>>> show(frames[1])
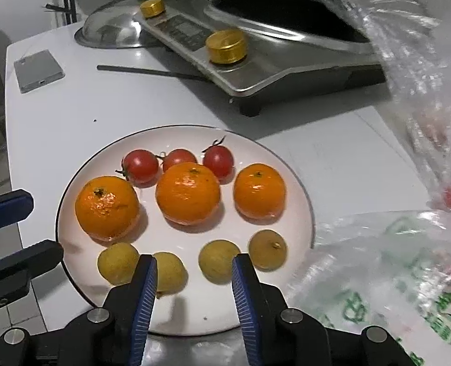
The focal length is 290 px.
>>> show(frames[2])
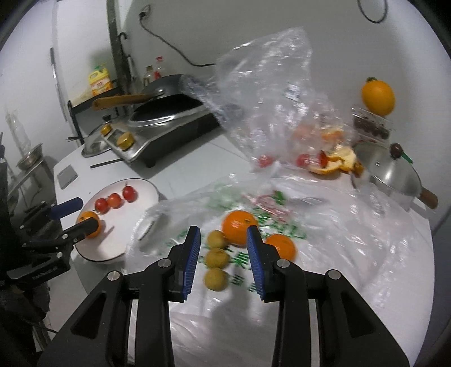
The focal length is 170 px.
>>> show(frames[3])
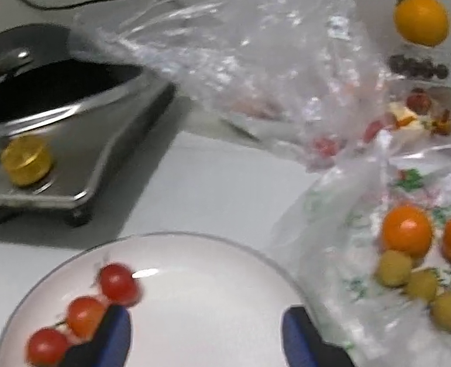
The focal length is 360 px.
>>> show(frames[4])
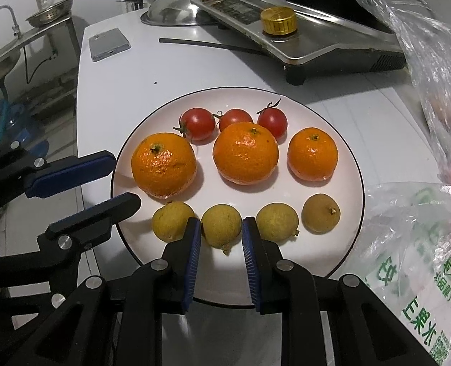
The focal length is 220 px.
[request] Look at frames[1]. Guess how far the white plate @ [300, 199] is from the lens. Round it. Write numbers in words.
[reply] twenty-one centimetres
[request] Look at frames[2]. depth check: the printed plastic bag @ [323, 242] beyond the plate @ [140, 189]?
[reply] no
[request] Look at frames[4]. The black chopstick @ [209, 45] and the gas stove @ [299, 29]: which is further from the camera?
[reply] the black chopstick
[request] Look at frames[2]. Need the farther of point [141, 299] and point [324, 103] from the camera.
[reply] point [324, 103]
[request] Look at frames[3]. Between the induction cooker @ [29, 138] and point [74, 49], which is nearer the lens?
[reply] the induction cooker @ [29, 138]
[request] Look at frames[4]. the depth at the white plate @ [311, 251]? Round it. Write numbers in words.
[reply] thirteen centimetres
